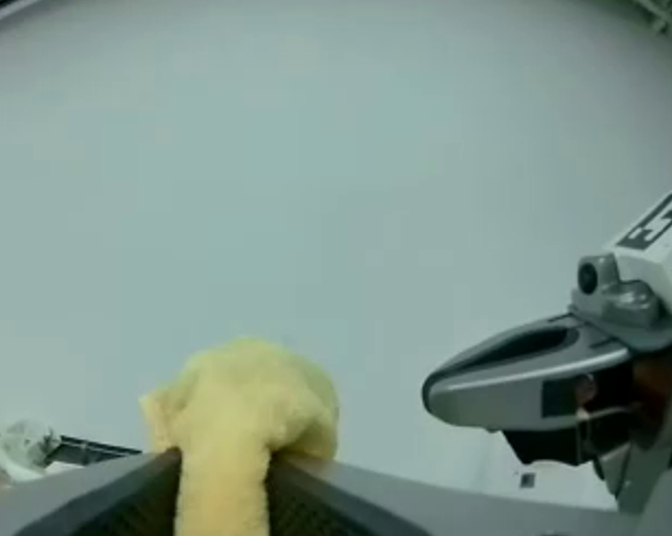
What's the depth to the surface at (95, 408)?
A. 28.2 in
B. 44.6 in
A
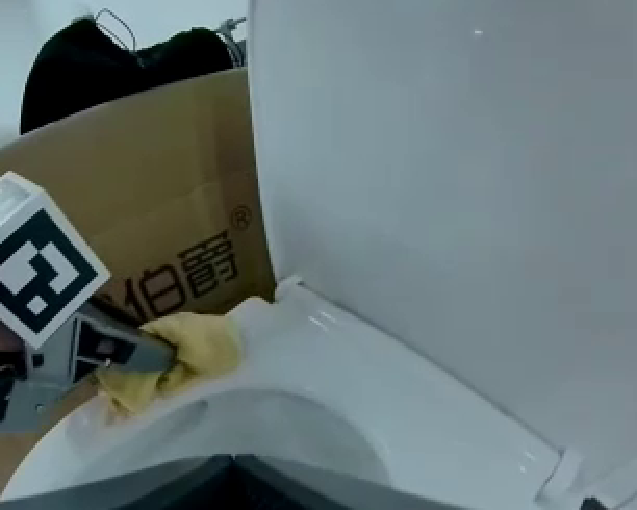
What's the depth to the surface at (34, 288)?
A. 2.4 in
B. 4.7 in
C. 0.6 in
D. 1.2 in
B
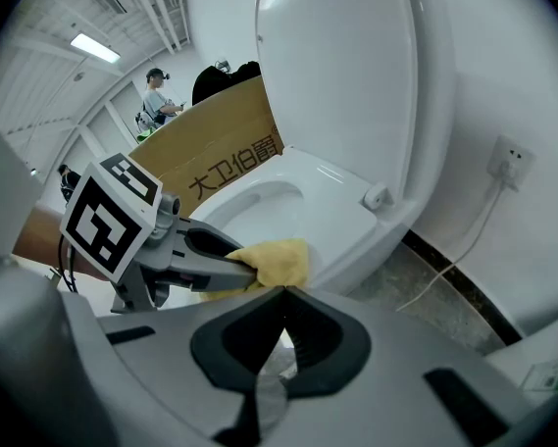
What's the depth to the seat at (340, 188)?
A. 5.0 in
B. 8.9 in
B
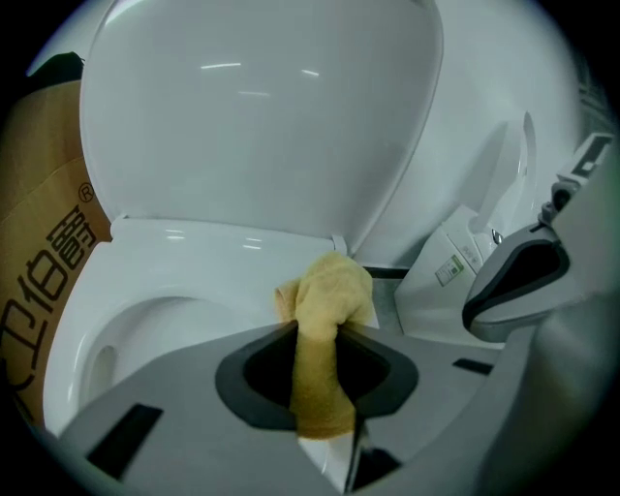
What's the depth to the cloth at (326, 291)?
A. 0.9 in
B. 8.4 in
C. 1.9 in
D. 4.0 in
D
